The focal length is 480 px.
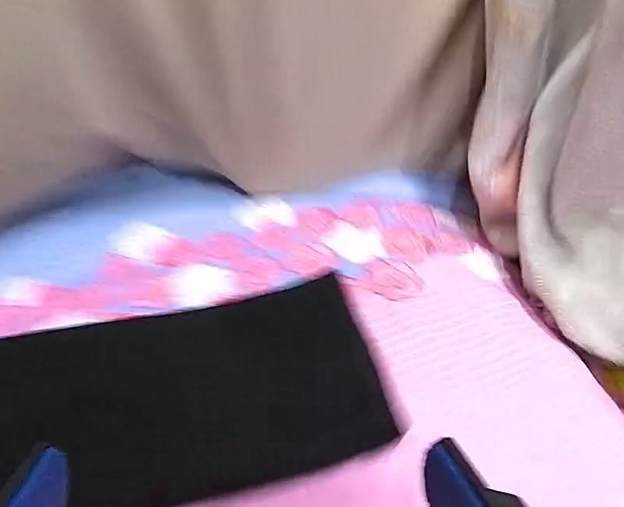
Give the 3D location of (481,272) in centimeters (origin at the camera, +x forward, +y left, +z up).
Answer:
(27.8, -10.2, -0.9)

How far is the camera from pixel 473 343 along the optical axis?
22.8cm

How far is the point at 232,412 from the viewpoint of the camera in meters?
0.193

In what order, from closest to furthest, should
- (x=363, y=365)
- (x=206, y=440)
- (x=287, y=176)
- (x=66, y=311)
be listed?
(x=206, y=440)
(x=363, y=365)
(x=66, y=311)
(x=287, y=176)

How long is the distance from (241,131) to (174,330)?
0.176m

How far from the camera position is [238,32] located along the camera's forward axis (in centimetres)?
30.0

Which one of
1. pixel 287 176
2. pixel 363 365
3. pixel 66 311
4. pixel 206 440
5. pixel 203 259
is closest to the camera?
pixel 206 440

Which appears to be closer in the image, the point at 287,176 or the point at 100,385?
the point at 100,385

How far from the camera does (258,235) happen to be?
312 mm

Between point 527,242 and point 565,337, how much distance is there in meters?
0.072

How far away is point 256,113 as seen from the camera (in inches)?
13.51

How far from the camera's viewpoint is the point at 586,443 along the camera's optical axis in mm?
174

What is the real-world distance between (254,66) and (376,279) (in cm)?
16.9

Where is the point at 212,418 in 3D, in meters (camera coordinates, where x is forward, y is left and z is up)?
(0.190, 0.041, -0.068)

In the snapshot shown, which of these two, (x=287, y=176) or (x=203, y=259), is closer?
(x=203, y=259)

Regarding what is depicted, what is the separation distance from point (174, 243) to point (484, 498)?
26.1 centimetres

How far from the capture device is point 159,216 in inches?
13.11

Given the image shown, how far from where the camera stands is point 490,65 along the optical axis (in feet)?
0.983

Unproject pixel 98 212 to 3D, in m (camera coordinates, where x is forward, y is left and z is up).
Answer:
(0.339, 0.159, 0.034)

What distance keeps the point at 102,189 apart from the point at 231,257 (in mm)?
149

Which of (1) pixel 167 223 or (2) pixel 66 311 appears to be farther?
(1) pixel 167 223

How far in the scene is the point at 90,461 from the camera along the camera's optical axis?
6.62 inches

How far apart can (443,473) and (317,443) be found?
0.086 m
